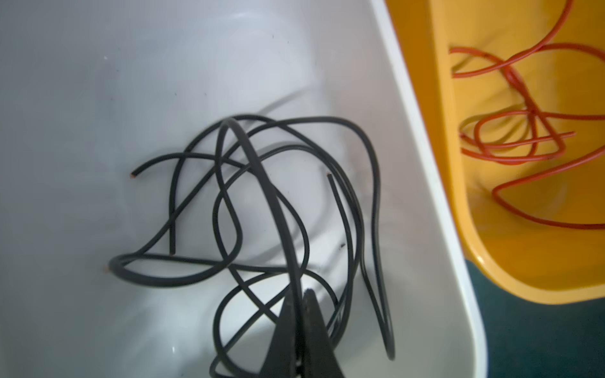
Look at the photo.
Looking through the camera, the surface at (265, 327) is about 0.137 metres away.
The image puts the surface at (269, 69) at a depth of 0.137 metres.
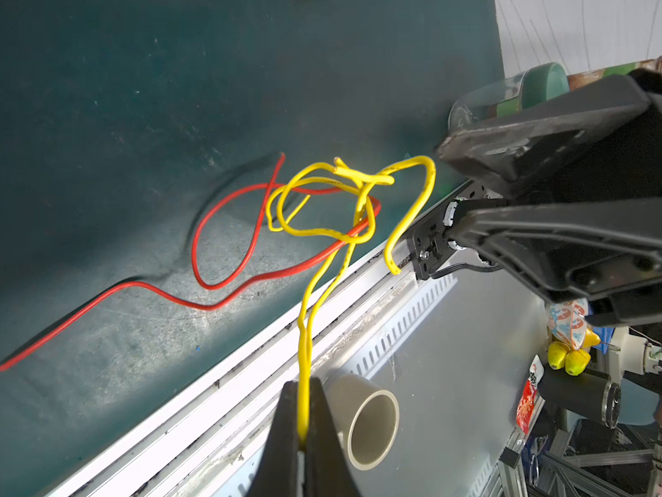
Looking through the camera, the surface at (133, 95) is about 0.176 metres away.
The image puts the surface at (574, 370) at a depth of 0.672 metres.
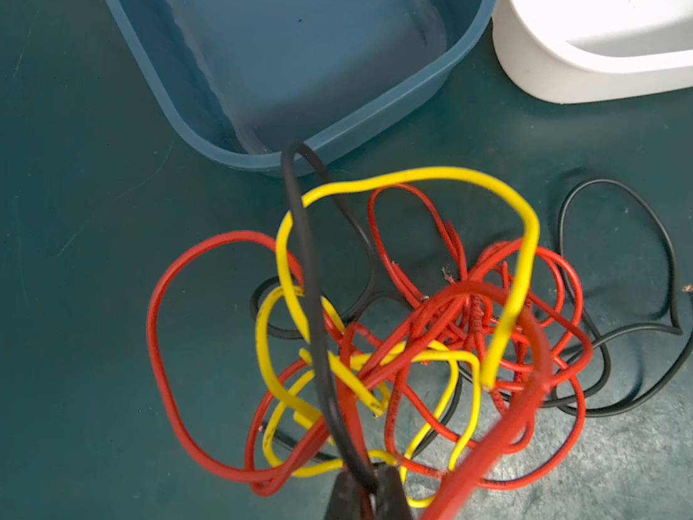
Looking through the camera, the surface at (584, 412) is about 0.221 metres away.
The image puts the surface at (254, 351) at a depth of 0.248 metres.
